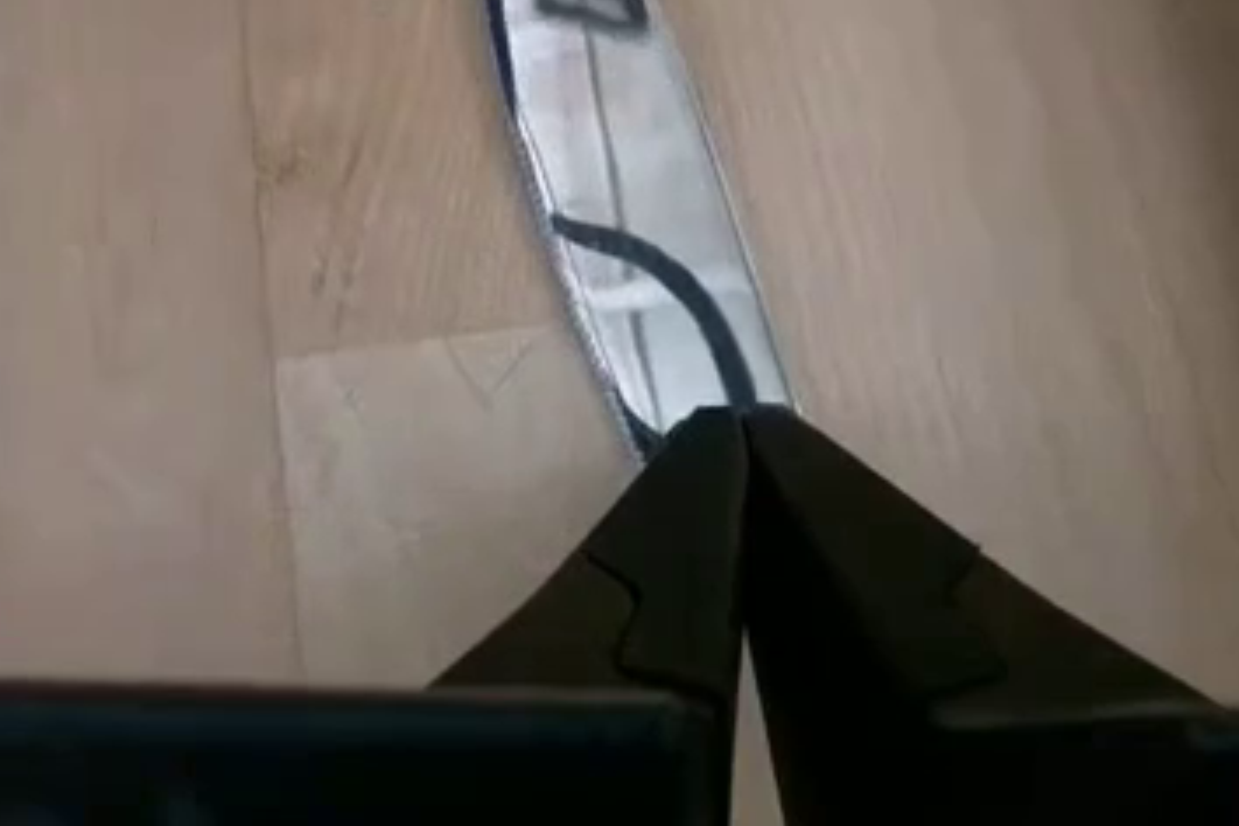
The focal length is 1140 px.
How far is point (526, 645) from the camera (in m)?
0.062
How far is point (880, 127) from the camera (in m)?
0.102
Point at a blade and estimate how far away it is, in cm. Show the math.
Pixel: (614, 152)
Edges: (494, 53), (653, 0)
Span in pixels = sqrt((653 - 494)^2 + (53 - 0)^2) = 168 px
True span ≈ 1.5 cm
Depth = focal length * true span / span in pixels = 1140 * 1.5 / 168 = 10.2 cm
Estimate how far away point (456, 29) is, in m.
0.100
